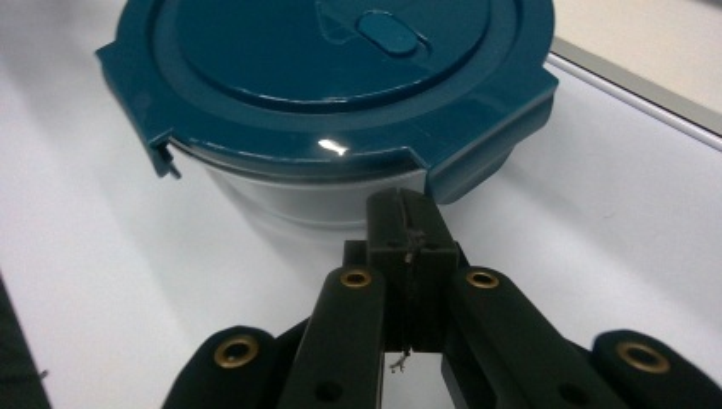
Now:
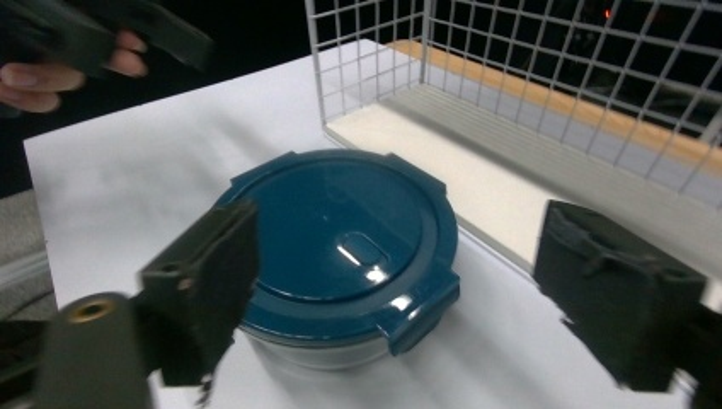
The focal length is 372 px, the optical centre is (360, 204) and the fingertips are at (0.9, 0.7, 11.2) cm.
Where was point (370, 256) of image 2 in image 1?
[401, 43]
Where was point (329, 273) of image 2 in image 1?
[328, 66]
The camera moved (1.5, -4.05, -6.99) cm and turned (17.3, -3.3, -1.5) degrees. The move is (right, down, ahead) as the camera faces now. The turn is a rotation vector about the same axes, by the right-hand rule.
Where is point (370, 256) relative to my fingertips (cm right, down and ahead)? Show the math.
Same point in image 1: (401, 43)
Lens distortion: small
Without the rotation = (401, 43) rotated by (-17.3, 3.3, 1.5) degrees = (421, 165)
Shift in y = 165 - 256 = -91 px
Pixels from centre = 165 - 204 = -39 px
Depth = (focal length * move down - pixels from centre * move ahead) / shift = (372 * (-4.05) - (-39) * (-6.99)) / (-91) = (-1506.6 - 272.61) / (-91) = -1779.21 / (-91) = 19.6 cm
Right of the camera = (x - centre x) * depth / focal length = (370 - 360) * 19.6 / 372 = 0.5 cm
Down from the camera = (y - centre y) * depth / focal length = (256 - 204) * 19.6 / 372 = 2.7 cm
Offset = (right, down, depth) - fingertips = (0.5, 2.7, 19.6) - (0.9, 0.7, 11.2) = (-0.4, 2.0, 8.4) cm
Between the fingers? no
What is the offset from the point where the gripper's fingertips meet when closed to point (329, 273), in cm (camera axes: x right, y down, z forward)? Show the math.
Same point in image 1: (328, 66)
Lens distortion: small
Without the rotation = (328, 66) rotated by (-17.3, 3.3, 1.5) degrees = (353, 184)
Shift in y = 184 - 273 = -89 px
Pixels from centre = 184 - 204 = -20 px
Depth = (focal length * move down - pixels from centre * move ahead) / shift = (372 * (-4.05) - (-20) * (-6.99)) / (-89) = (-1506.6 - 139.8) / (-89) = -1646.4 / (-89) = 18.5 cm
Right of the camera = (x - centre x) * depth / focal length = (329 - 360) * 18.5 / 372 = -1.5 cm
Down from the camera = (y - centre y) * depth / focal length = (273 - 204) * 18.5 / 372 = 3.4 cm
Offset = (right, down, depth) - fingertips = (-1.5, 3.4, 18.5) - (0.9, 0.7, 11.2) = (-2.4, 2.7, 7.3) cm
Between the fingers? no
